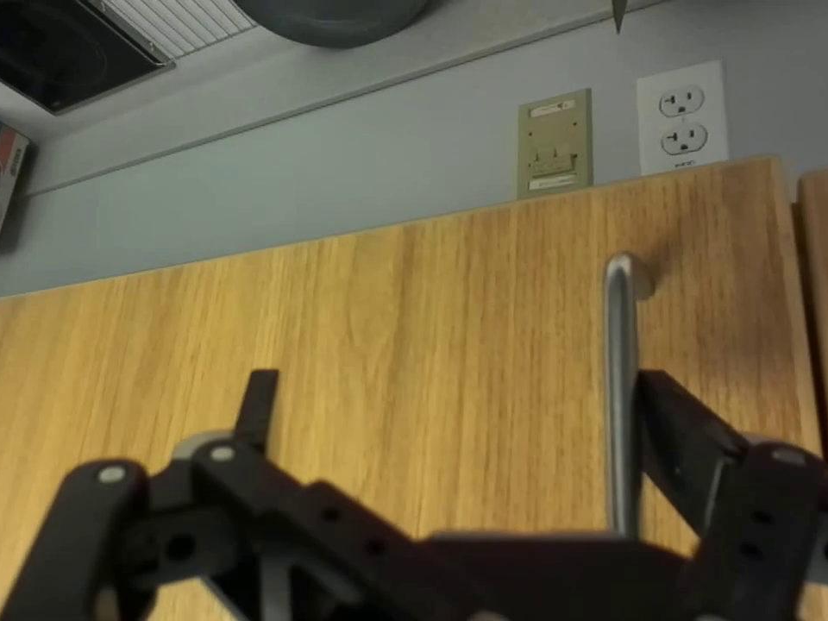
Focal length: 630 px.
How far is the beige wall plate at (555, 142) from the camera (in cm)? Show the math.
Real span ≈ 7.3 cm
Edge pixels: (517, 144), (592, 143)
Span in the image = √((592 − 517)² + (144 − 143)²) = 75 px
Distance = focal length × real span / span in the image = 630 × 7.3 / 75 = 61.3 cm
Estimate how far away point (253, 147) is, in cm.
91.3
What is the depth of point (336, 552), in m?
0.084
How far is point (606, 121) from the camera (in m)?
0.626
